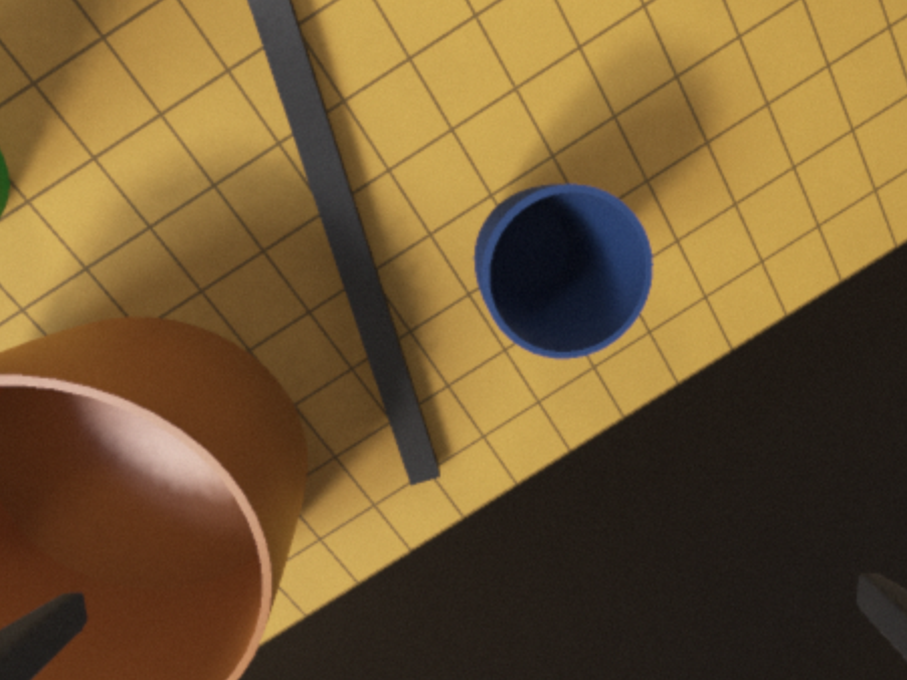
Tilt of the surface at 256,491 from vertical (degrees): 1
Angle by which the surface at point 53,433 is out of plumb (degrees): 90
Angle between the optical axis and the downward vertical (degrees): 16
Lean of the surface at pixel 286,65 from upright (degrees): 90
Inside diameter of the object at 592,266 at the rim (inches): 2.4
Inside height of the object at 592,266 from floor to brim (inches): 3.4
